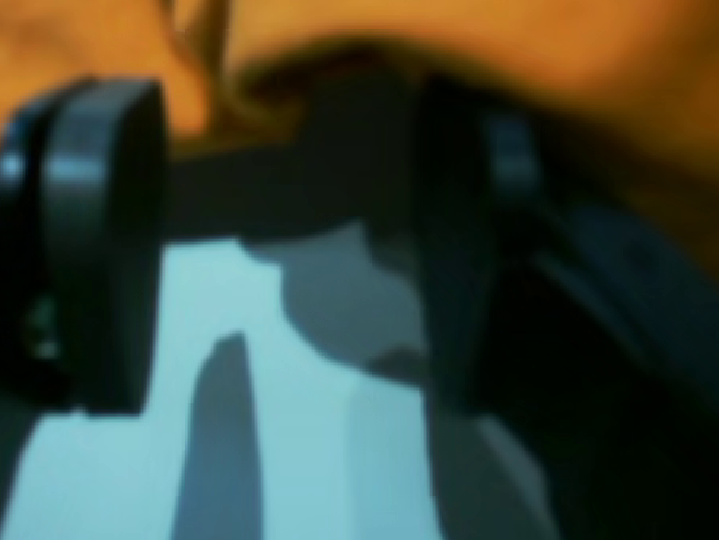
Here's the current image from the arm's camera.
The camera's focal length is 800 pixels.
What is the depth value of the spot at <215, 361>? 6.8 inches
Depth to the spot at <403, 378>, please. 6.1 inches
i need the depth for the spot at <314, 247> 6.5 inches
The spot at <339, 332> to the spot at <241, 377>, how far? 1.0 inches
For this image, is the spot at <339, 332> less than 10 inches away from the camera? yes
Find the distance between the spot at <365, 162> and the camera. 6.4 inches
